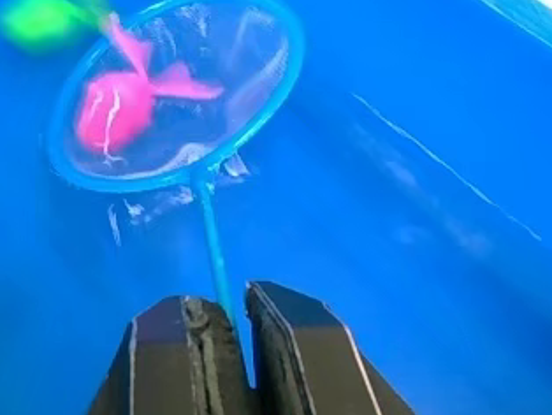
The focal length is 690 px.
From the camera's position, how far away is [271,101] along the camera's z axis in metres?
0.173

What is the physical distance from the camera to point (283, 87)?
171 mm

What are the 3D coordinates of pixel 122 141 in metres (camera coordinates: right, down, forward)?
(-0.041, -0.018, 0.183)

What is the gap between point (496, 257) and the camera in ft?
0.614

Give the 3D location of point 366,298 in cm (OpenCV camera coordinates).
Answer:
(2.3, 2.4, 18.3)

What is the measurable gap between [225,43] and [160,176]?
0.039 metres

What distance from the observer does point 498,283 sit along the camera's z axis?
184mm

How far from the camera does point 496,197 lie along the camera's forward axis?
0.619 ft

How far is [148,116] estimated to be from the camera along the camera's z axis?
185 mm

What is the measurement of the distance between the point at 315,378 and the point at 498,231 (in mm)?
133

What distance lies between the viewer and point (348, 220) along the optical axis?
0.195m

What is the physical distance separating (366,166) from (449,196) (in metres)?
0.024

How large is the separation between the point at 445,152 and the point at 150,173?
7.9cm

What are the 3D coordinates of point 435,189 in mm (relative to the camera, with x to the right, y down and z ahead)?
(43, -5, 198)

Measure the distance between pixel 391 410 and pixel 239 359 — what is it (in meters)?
0.018

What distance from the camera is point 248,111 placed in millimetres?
177

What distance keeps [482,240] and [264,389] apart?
129 mm

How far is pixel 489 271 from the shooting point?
186mm
